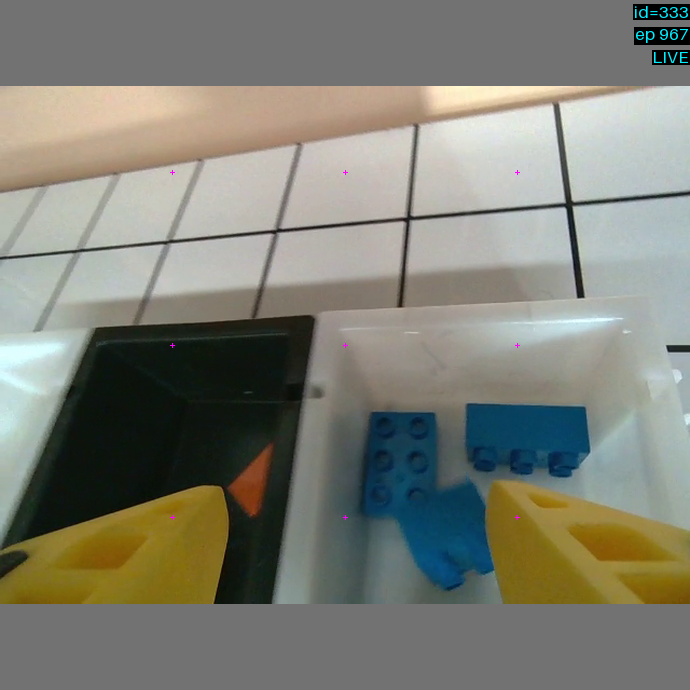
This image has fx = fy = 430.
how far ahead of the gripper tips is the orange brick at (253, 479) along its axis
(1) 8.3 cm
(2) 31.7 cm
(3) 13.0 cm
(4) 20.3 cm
(1)

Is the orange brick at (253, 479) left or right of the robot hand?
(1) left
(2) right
(1)

